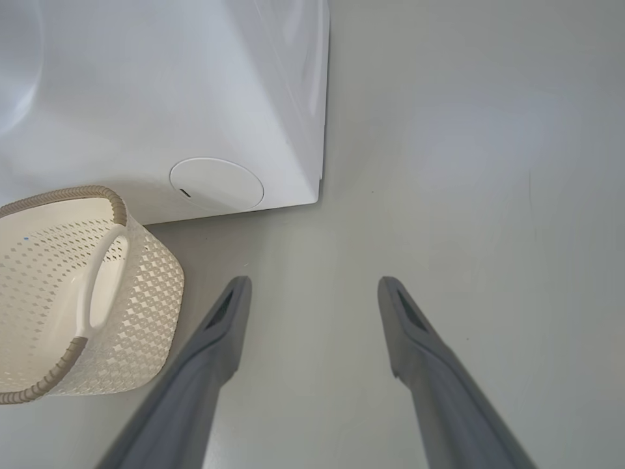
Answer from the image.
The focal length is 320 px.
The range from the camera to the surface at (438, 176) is 381 millimeters.
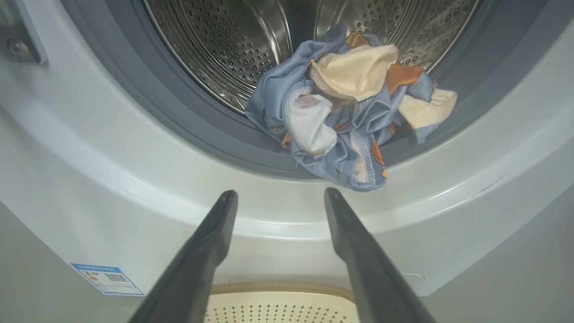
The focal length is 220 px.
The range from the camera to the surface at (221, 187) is 213 millimeters.
